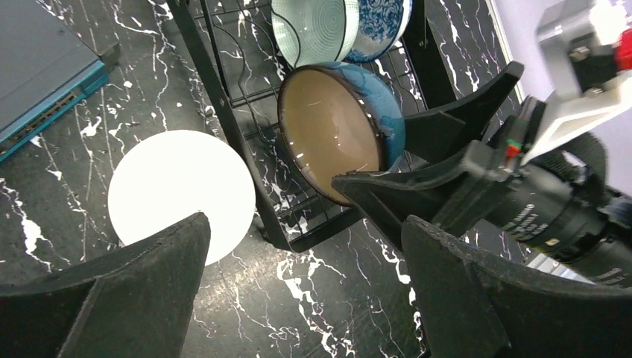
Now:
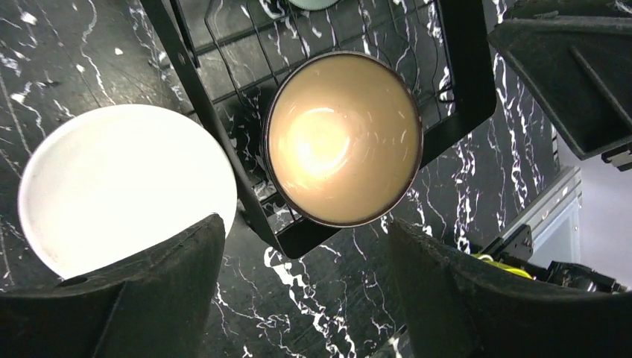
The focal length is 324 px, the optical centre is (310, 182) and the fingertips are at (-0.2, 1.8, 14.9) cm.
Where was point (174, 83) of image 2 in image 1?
[214, 126]
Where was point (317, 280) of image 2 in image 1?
[325, 298]
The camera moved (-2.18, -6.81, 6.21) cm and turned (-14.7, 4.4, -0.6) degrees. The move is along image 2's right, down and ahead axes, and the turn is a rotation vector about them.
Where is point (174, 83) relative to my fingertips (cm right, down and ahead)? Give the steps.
Match in image 1: (214, 126)
Lens distortion: small
With the camera's turn undone = (214, 126) rotated by (14.7, -4.4, 0.6) degrees = (178, 30)
Parallax in y = 30 - 83 = -53 px
Pixels from centre = 30 - 182 = -152 px
Depth = (focal length · move down - pixels from centre · move ahead) / parallax = (324 · (-6.81) - (-152) · 6.21) / (-53) = (-2206.44 - (-943.92)) / (-53) = -1262.52 / (-53) = 23.8 cm
Right of the camera = (x - centre x) · depth / focal length = (174 - 310) · 23.8 / 324 = -10.0 cm
Down from the camera = (y - centre y) · depth / focal length = (83 - 182) · 23.8 / 324 = -7.3 cm
From the fingertips = (right, down, depth) - fingertips = (-10.0, -7.3, 23.8) - (-0.2, 1.8, 14.9) = (-9.8, -9.1, 8.9) cm
Between the fingers? no
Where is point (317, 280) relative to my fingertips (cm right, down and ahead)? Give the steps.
Match in image 1: (325, 298)
Lens distortion: small
With the camera's turn undone = (325, 298) rotated by (14.7, -4.4, 0.6) degrees = (299, 210)
Parallax in y = 210 - 280 = -70 px
Pixels from centre = 210 - 182 = 28 px
Depth = (focal length · move down - pixels from centre · move ahead) / parallax = (324 · (-6.81) - 28 · 6.21) / (-70) = (-2206.44 - 173.88) / (-70) = -2380.32 / (-70) = 34.0 cm
Right of the camera = (x - centre x) · depth / focal length = (317 - 310) · 34.0 / 324 = 0.7 cm
Down from the camera = (y - centre y) · depth / focal length = (280 - 182) · 34.0 / 324 = 10.3 cm
From the fingertips = (right, down, depth) - fingertips = (0.7, 10.3, 34.0) - (-0.2, 1.8, 14.9) = (0.9, 8.5, 19.1) cm
Between the fingers? no
